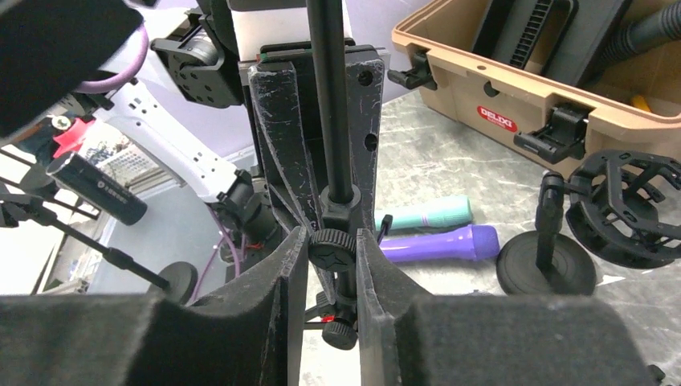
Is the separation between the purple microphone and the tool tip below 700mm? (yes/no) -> Yes
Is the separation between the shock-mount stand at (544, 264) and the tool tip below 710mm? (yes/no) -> Yes
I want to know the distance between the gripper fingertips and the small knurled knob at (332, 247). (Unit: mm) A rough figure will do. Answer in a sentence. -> Distance from the claw tips to the small knurled knob at (332, 247) is estimated at 7mm.
